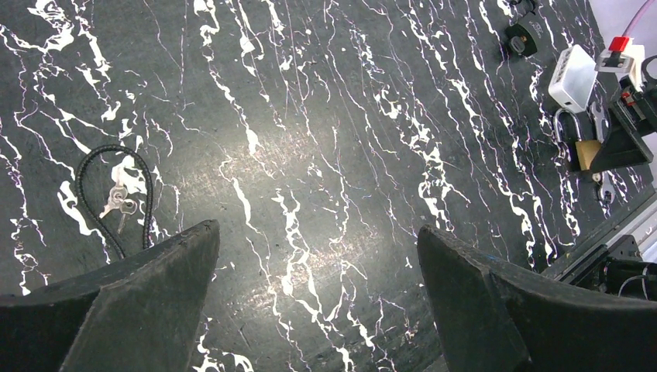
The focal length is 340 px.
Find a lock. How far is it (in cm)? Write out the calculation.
Position in the image: (525, 32)
Opposite edges: (517, 21), (544, 42)
Size in the image = √((544 - 517)² + (42 - 21)²) = 34 px
Real size ≈ 5.6 cm
Depth = focal length × real size / size in the image = 340 × 5.6 / 34 = 56.0 cm
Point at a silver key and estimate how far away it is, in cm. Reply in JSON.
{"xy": [128, 205], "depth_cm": 31.4}
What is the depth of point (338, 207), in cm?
39.8
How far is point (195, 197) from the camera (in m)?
0.339
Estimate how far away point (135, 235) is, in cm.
31.6
